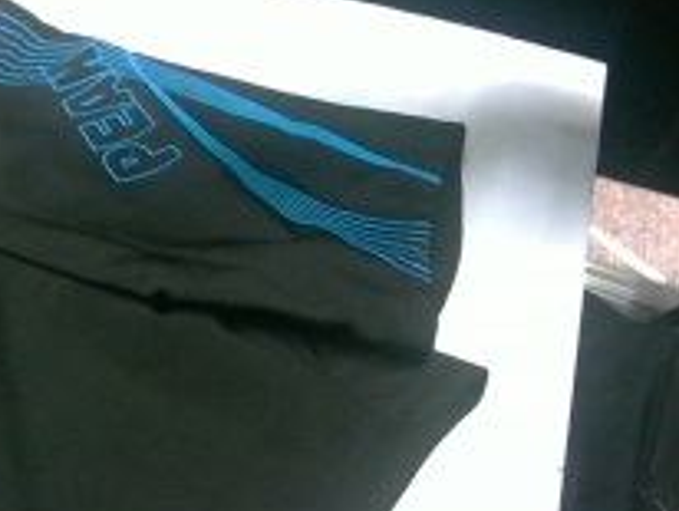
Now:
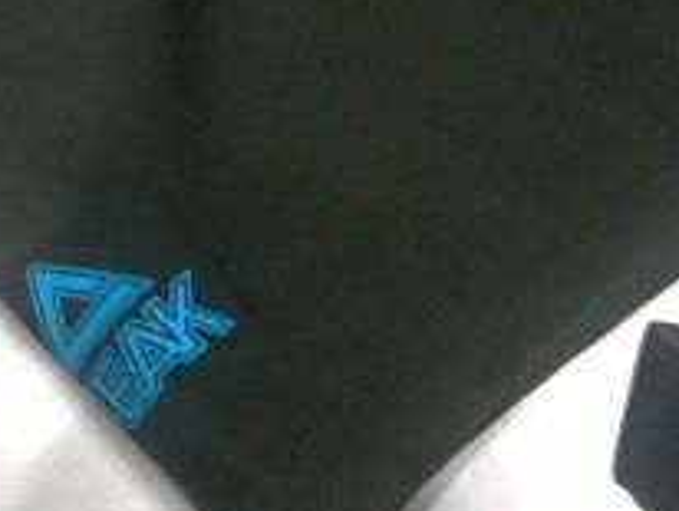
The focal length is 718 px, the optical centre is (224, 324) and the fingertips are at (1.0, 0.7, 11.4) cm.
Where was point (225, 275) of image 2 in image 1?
out of view
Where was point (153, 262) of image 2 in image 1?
out of view
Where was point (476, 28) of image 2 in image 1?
[204, 437]
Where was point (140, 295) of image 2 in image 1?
out of view
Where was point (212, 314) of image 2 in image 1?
out of view
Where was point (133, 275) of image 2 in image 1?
out of view
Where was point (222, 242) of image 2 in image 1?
out of view
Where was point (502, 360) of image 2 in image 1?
out of view
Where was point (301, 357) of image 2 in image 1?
out of view
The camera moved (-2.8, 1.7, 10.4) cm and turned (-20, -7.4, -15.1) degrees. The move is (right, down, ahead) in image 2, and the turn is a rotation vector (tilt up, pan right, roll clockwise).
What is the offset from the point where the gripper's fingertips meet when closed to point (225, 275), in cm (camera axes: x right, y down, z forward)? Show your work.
Match in image 1: out of view, so can't triangulate
Depth ≈ 12.3 cm
Right of the camera = (x − centre x) × depth ÷ focal length = (225 − 224) × 12.3 ÷ 718 = 0.0 cm
Down from the camera = (y − centre y) × depth ÷ focal length = (275 − 324) × 12.3 ÷ 718 = -0.8 cm
Offset = (right, down, depth) − fingertips = (0.0, -0.8, 12.3) − (1.0, 0.7, 11.4) = (-1.0, -1.5, 0.9) cm
Between the fingers? maybe
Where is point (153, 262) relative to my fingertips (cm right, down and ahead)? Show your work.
Match in image 1: out of view, so can't triangulate
Depth ≈ 12.2 cm
Right of the camera = (x − centre x) × depth ÷ focal length = (153 − 224) × 12.2 ÷ 718 = -1.2 cm
Down from the camera = (y − centre y) × depth ÷ focal length = (262 − 324) × 12.2 ÷ 718 = -1.1 cm
Offset = (right, down, depth) − fingertips = (-1.2, -1.1, 12.2) − (1.0, 0.7, 11.4) = (-2.2, -1.8, 0.8) cm
Between the fingers? maybe
